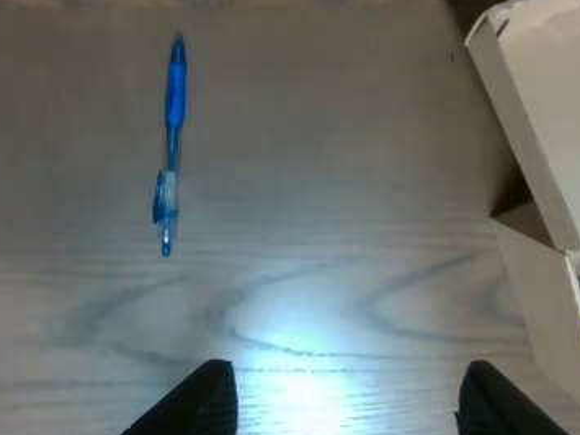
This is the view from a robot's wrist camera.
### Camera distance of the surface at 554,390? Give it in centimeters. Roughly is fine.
43 centimeters

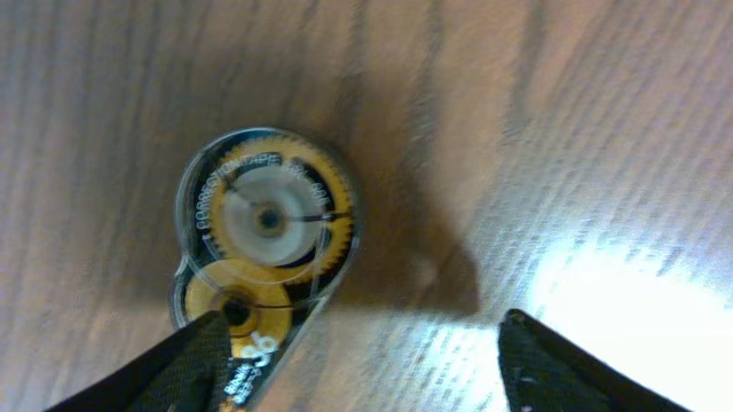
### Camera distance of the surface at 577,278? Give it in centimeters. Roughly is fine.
10 centimeters

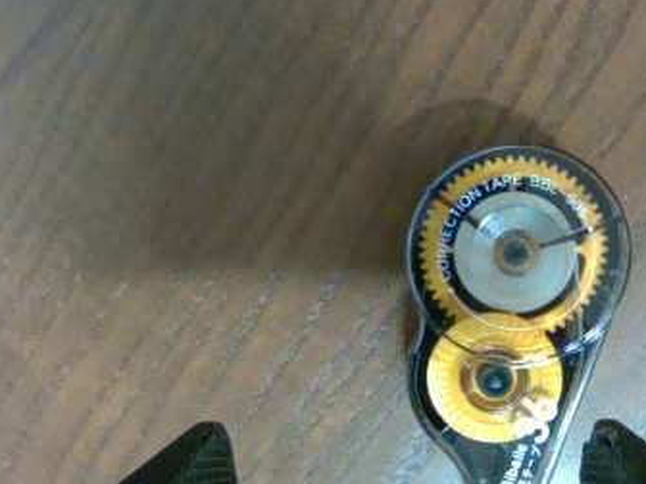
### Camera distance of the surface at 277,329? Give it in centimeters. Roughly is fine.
15 centimeters

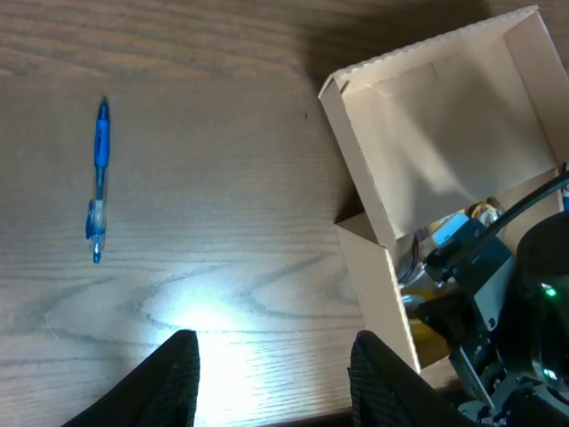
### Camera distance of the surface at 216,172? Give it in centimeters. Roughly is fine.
37 centimeters

